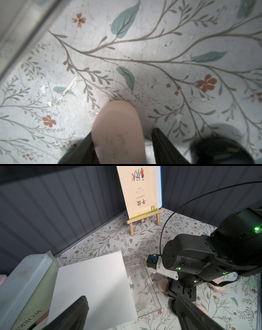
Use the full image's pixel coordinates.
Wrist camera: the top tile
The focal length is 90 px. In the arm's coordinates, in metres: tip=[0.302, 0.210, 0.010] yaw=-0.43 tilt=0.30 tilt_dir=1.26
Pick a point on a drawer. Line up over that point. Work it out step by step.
Drawer: pixel (18, 28)
Going straight down, the gripper lands at: (127, 130)
Gap right in the picture ≈ -0.099 m
Gap up in the picture ≈ 0.094 m
Picture right, in the arm's axes = (cos(yaw), sin(yaw)) = (cos(-0.43), sin(-0.43)) = (0.909, -0.417)
Picture up, in the arm's axes = (-sin(yaw), cos(yaw)) = (0.417, 0.909)
Move = gap right * picture right + gap up * picture up = -0.099 * (0.909, -0.417) + 0.094 * (0.417, 0.909) = (-0.051, 0.127) m
Target = tip + move = (0.302, 0.210) + (-0.051, 0.127) = (0.251, 0.337) m
Distance to move = sqrt((-0.051)^2 + 0.127^2) = 0.137 m
Lined up already (within 0.02 m)? 0.137 >= 0.02, so no
